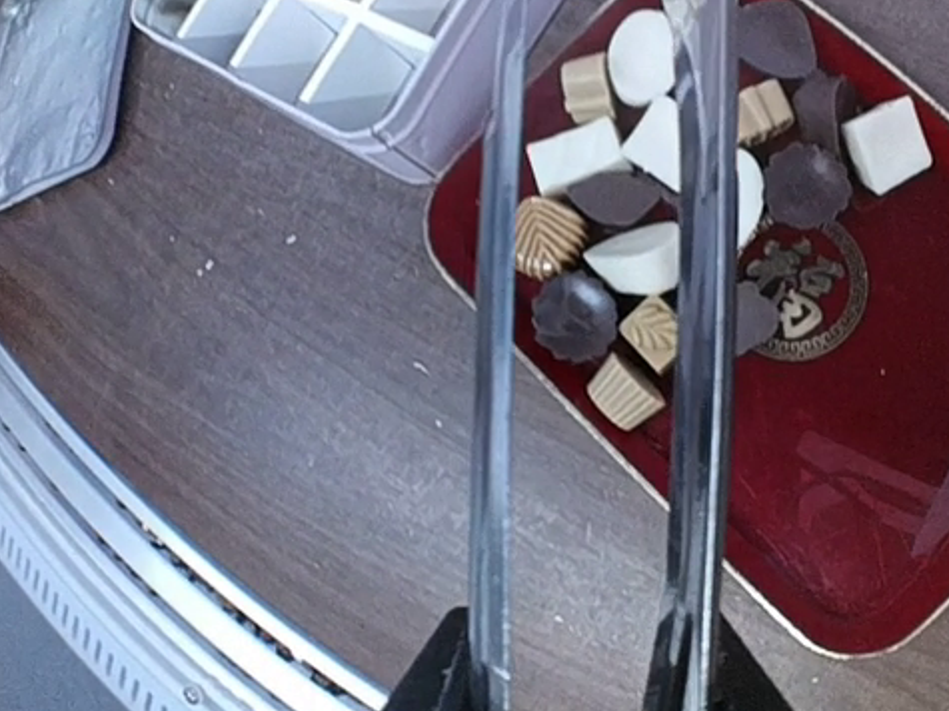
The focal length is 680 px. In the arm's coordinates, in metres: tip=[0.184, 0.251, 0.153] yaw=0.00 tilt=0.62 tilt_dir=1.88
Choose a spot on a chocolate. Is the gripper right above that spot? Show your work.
Chocolate: at (810, 188)
Going straight down, the gripper lands at: (667, 500)
Error right in the picture ≈ 0.052 m
Error up in the picture ≈ 0.102 m
Picture right, in the arm's axes = (cos(yaw), sin(yaw)) = (cos(0.00), sin(0.00)) = (1.000, 0.000)
Picture up, in the arm's axes = (-sin(yaw), cos(yaw)) = (0.000, 1.000)
Move = error right * picture right + error up * picture up = 0.052 * (1.000, 0.000) + 0.102 * (0.000, 1.000) = (0.052, 0.102) m
New position = tip + move = (0.184, 0.251) + (0.052, 0.102) = (0.236, 0.353) m
Distance to move = sqrt(0.052^2 + 0.102^2) = 0.114 m
Lined up (within 0.02 m)? 0.114 >= 0.02, so no
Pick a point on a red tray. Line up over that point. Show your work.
Red tray: at (908, 432)
Going straight down, the gripper lands at: (667, 500)
Error right in the picture ≈ 0.086 m
Error up in the picture ≈ 0.018 m
Picture right, in the arm's axes = (cos(yaw), sin(yaw)) = (cos(0.00), sin(0.00)) = (1.000, 0.000)
Picture up, in the arm's axes = (-sin(yaw), cos(yaw)) = (0.000, 1.000)
Move = error right * picture right + error up * picture up = 0.086 * (1.000, 0.000) + 0.018 * (0.000, 1.000) = (0.086, 0.018) m
New position = tip + move = (0.184, 0.251) + (0.086, 0.018) = (0.270, 0.269) m
Distance to move = sqrt(0.086^2 + 0.018^2) = 0.088 m
Lined up to begin with (within 0.02 m)? 0.088 >= 0.02, so no
